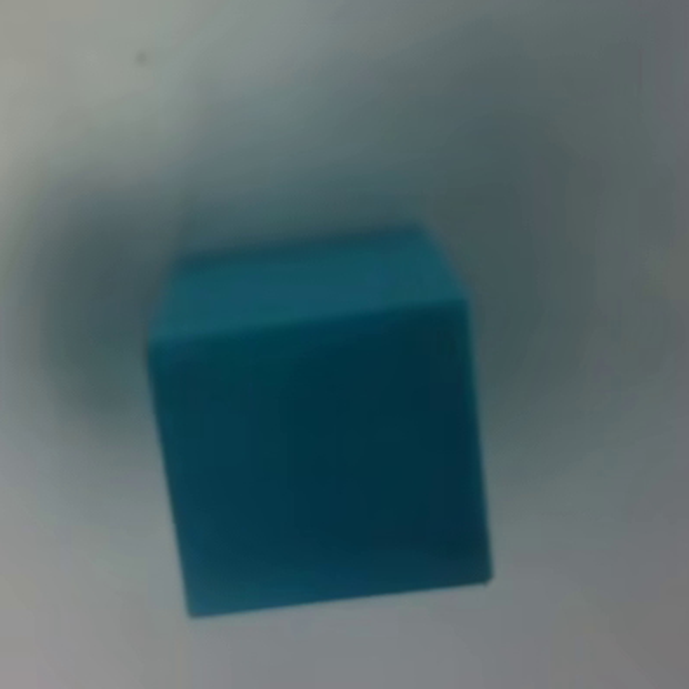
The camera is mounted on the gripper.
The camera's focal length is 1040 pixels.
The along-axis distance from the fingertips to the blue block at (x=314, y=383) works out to 0.01 m.
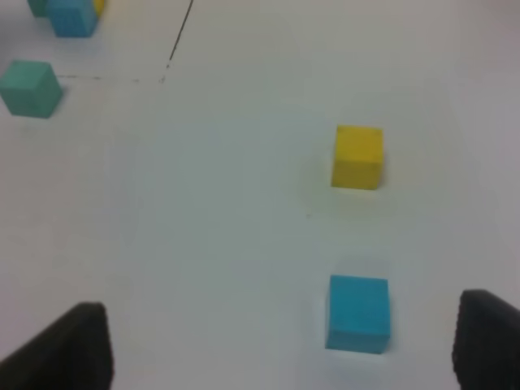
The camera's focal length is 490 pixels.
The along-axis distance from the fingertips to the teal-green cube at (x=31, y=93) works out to 0.37 m.
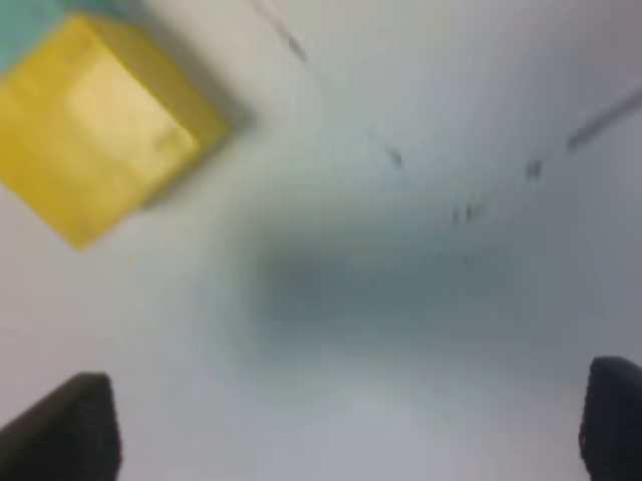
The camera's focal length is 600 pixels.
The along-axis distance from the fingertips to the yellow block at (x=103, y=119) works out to 0.04 m.
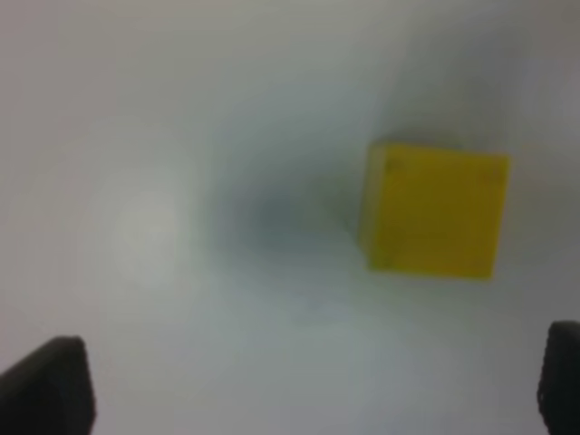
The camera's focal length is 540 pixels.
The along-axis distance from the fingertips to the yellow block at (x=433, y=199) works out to 0.06 m.
